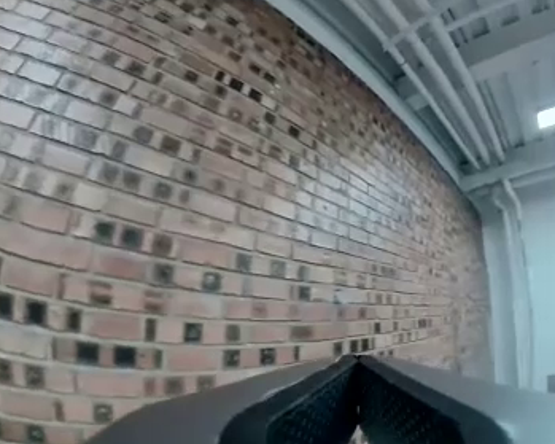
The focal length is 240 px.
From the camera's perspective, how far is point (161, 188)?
584 mm

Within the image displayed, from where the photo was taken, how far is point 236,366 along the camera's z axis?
0.55 meters

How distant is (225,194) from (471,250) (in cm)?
229.4

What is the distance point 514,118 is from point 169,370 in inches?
122.41

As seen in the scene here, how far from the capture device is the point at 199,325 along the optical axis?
54.6 cm

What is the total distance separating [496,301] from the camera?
1.88m

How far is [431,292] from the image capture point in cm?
114.4

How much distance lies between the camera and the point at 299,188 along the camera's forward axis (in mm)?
807

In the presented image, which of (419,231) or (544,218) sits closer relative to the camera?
(419,231)

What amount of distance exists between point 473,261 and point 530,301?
2.605 feet

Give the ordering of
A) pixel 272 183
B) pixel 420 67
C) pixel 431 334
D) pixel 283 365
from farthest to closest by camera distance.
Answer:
pixel 420 67 > pixel 431 334 > pixel 272 183 > pixel 283 365

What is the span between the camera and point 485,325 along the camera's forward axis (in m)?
1.67

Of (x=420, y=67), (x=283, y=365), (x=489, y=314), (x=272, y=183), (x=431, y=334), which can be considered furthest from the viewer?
(x=489, y=314)

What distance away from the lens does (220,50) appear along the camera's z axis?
0.76 meters

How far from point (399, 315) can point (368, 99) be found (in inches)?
46.84

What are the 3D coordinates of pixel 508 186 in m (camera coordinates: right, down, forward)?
(2.137, -0.400, 1.599)

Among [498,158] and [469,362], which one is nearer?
[469,362]

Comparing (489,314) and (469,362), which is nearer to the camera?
(469,362)

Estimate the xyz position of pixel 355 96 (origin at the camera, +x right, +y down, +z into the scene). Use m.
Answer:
(0.375, -0.679, 1.168)

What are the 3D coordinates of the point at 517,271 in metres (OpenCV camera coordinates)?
(2.404, 0.483, 1.619)

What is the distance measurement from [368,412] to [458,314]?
1.84 metres

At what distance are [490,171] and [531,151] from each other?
0.54m

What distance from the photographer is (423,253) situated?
46.70 inches
